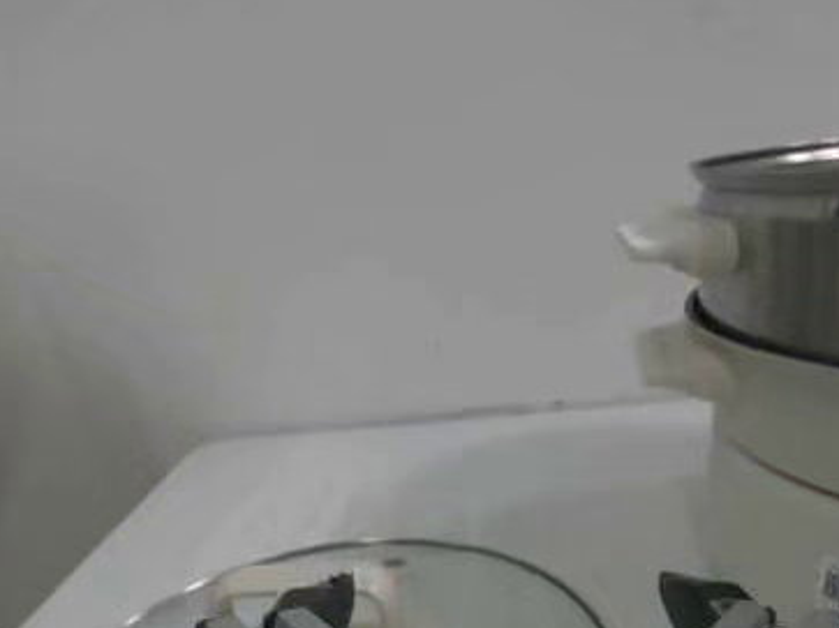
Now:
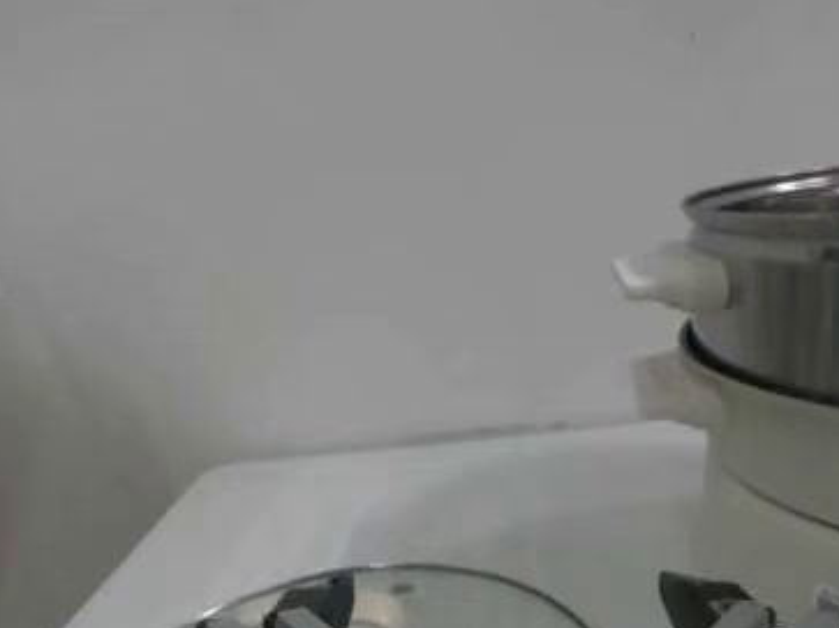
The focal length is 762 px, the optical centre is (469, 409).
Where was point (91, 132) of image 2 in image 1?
[84, 97]
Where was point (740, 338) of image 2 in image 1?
[750, 302]
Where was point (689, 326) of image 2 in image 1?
[697, 297]
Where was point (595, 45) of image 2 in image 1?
[602, 15]
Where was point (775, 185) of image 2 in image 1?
[787, 156]
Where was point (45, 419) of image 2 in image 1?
[34, 391]
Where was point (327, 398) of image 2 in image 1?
[322, 374]
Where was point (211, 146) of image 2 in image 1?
[207, 113]
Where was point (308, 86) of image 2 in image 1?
[308, 53]
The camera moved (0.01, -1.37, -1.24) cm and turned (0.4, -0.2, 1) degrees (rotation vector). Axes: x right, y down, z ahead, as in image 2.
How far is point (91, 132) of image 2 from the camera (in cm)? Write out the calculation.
Match in image 1: (84, 97)
Lens distortion: small
With the camera's turn undone = (84, 97) rotated by (-0.4, 0.2, -1) degrees = (83, 110)
Disparity in y = 110 − 132 = -22 px
Pixels from centre = 110 − 409 = -299 px
Depth = (focal length × move down − pixels from centre × move ahead) ÷ disparity = (762 × (-1.37) − (-299) × (-1.24)) ÷ (-22) = (-1043.94 − 370.76) ÷ (-22) = -1414.7 ÷ (-22) = 64.3 cm
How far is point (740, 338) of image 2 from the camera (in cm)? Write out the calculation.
Match in image 1: (750, 302)
Lens distortion: small
With the camera's turn undone = (750, 302) rotated by (-0.4, 0.2, -1) degrees = (751, 302)
Disparity in y = 302 − 338 = -36 px
Pixels from centre = 302 − 409 = -107 px
Depth = (focal length × move down − pixels from centre × move ahead) ÷ disparity = (762 × (-1.37) − (-107) × (-1.24)) ÷ (-36) = (-1043.94 − 132.68) ÷ (-36) = -1176.62 ÷ (-36) = 32.7 cm
